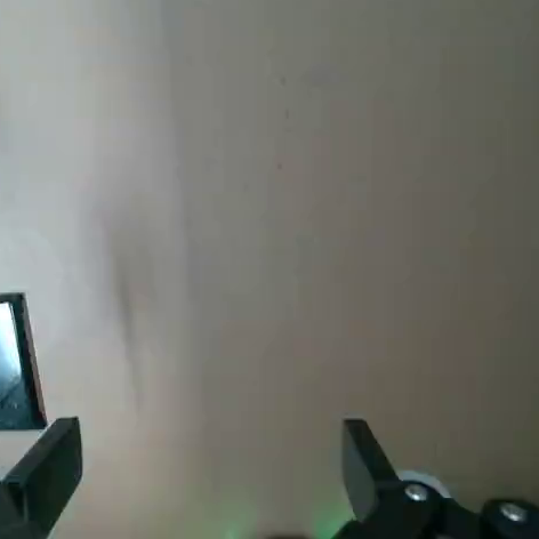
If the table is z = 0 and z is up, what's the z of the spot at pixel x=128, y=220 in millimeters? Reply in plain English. Its height is 0 millimetres.
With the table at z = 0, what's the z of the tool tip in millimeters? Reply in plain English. The drop is 422 millimetres.
